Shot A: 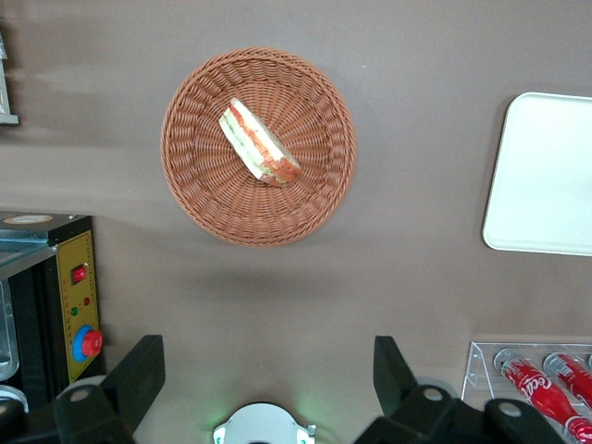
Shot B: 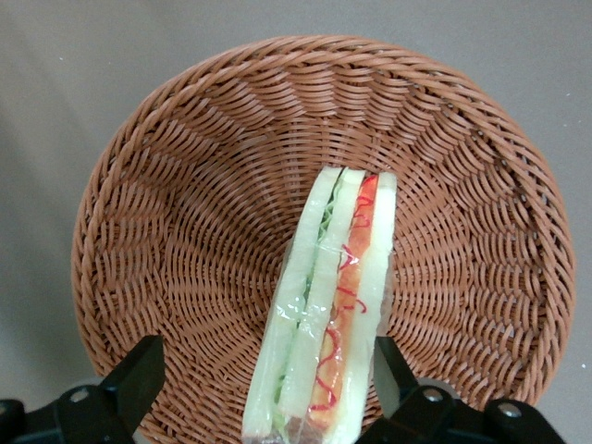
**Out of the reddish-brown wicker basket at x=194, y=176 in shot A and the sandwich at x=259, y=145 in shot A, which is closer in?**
the sandwich

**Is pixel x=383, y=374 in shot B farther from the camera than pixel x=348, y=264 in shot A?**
no

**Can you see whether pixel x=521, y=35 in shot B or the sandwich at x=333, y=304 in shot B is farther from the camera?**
pixel x=521, y=35 in shot B

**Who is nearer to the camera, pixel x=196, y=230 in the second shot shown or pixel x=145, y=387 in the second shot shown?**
pixel x=145, y=387 in the second shot shown

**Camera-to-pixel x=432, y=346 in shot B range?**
around 253 millimetres

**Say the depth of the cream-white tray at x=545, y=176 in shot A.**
around 608 millimetres

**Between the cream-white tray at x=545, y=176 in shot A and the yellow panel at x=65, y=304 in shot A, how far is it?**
around 799 millimetres

